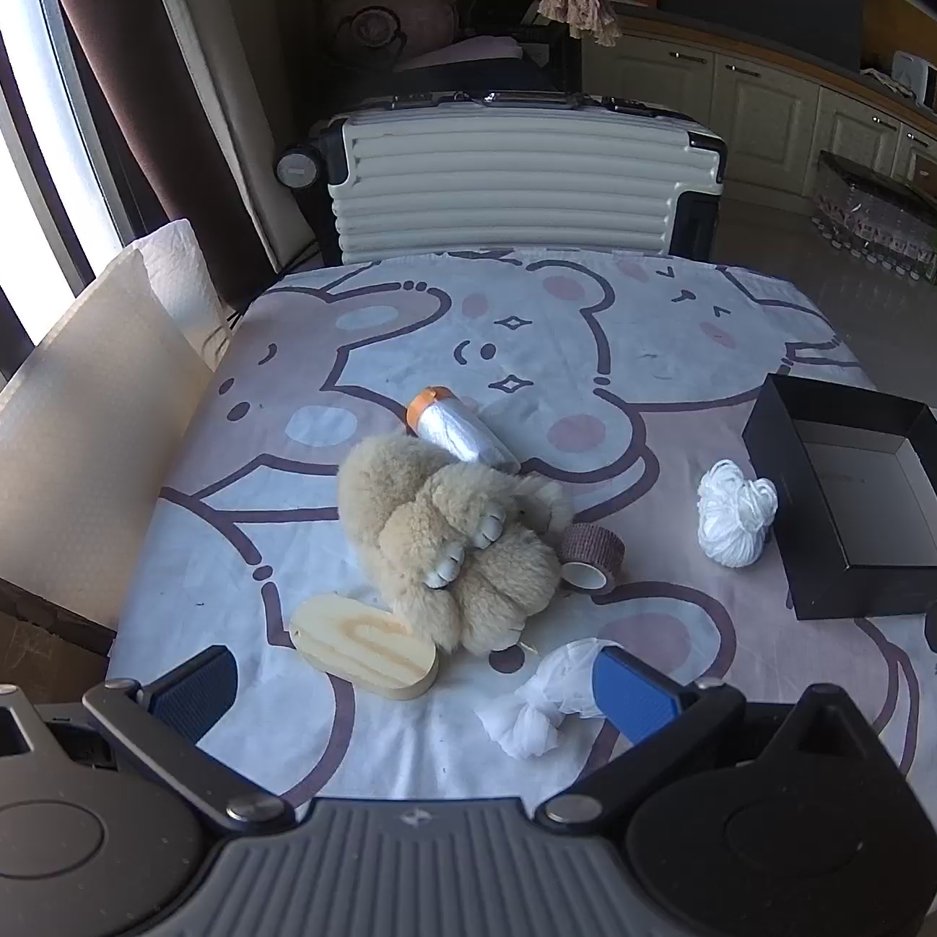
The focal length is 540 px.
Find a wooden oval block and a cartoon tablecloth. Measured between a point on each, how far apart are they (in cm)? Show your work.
Wooden oval block: pixel (364, 648), depth ≈ 30.6 cm
Cartoon tablecloth: pixel (417, 346), depth ≈ 50.0 cm
Difference in the image plane ≈ 24.6 cm
Depth difference = 50.0 − 30.6 = 19.4 cm
Distance = √(difference in the image plane² + depth difference²) = √(24.6² + 19.4²) = 31.3 cm
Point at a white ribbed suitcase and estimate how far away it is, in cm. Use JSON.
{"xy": [525, 193], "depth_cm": 53.0}
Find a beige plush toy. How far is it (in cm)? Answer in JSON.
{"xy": [452, 548], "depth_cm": 29.2}
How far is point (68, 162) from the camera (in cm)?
41.1
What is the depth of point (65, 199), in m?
0.399
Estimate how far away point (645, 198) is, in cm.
51.4
